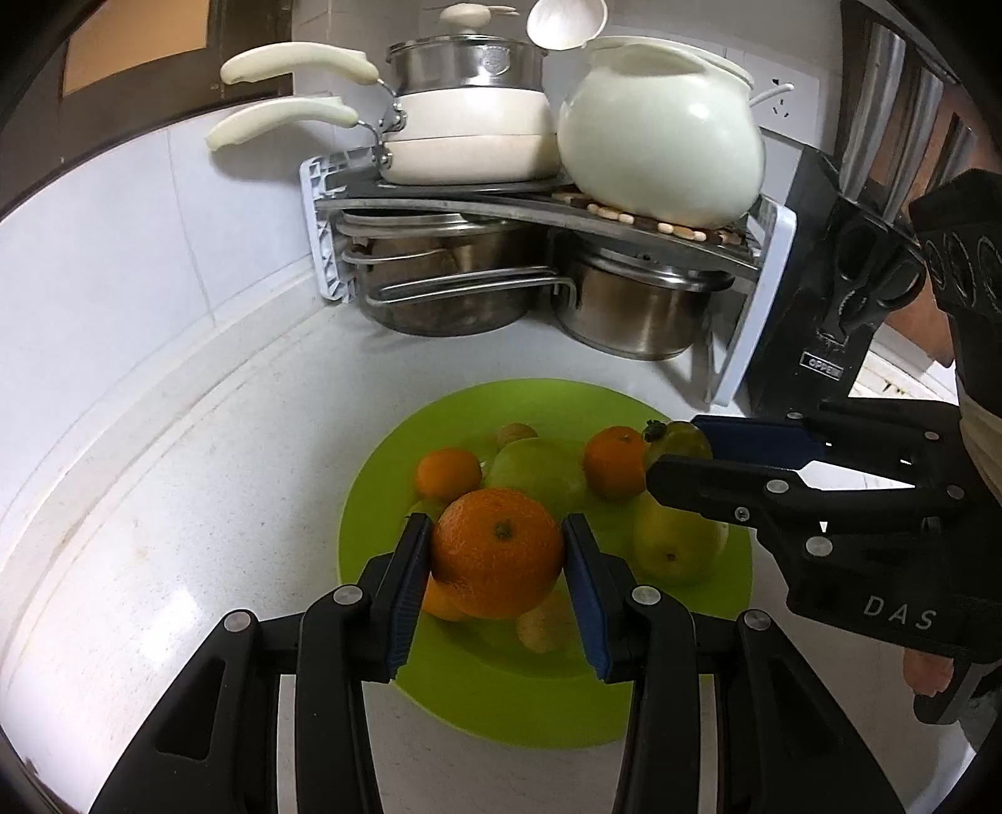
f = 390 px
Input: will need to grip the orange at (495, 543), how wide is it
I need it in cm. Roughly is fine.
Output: 4 cm
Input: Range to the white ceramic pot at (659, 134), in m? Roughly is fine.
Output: 0.16 m
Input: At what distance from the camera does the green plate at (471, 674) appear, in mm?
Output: 138 mm
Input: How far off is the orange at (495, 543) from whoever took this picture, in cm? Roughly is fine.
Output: 10 cm
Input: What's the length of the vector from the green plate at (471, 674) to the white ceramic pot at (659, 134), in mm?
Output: 296 mm
